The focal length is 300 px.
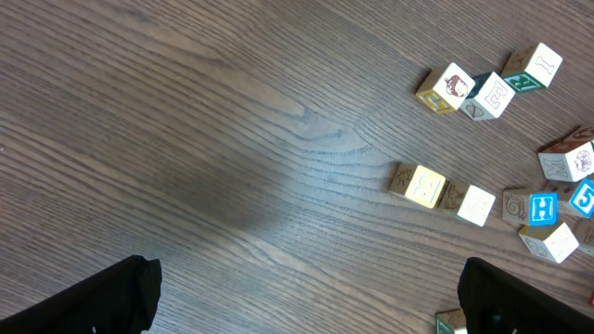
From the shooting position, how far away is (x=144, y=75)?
0.245 meters

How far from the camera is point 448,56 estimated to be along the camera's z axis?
0.291 meters

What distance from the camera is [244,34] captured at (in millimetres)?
256

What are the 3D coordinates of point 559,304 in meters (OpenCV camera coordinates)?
(0.057, 0.030, 0.066)

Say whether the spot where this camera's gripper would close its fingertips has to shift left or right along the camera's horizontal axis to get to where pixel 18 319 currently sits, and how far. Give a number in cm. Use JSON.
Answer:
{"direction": "left", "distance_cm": 5.4}

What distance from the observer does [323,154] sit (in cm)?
27.6

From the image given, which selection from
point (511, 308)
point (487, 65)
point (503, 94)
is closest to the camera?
point (511, 308)

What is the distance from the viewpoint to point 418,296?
30.6 centimetres

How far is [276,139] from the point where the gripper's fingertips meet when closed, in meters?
0.183

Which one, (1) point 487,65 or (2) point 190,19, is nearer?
(2) point 190,19

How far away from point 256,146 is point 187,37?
0.349 ft

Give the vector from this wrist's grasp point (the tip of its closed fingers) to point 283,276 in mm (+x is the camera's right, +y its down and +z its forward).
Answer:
(-13, 66, 183)

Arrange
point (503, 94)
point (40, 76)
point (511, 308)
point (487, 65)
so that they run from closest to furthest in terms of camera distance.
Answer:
point (511, 308)
point (40, 76)
point (503, 94)
point (487, 65)

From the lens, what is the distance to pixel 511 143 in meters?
0.311

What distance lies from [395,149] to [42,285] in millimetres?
326

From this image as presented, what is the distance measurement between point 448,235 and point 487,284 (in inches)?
9.95

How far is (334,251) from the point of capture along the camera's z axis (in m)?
0.285

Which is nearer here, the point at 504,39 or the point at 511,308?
the point at 511,308

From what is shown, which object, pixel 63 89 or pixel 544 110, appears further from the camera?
pixel 544 110

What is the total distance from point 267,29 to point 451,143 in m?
0.207

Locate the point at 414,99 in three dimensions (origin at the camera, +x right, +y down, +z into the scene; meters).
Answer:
(0.111, -0.065, 0.288)

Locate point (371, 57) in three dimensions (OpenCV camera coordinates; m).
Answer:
(0.068, -0.102, 0.278)

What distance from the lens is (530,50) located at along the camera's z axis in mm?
279

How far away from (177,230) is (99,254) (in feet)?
0.214

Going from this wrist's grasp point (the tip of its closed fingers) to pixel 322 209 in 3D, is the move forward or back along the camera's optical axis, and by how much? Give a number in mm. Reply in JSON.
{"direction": "forward", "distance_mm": 185}

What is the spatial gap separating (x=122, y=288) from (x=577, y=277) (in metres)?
0.460

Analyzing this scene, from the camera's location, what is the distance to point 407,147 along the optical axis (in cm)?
29.1
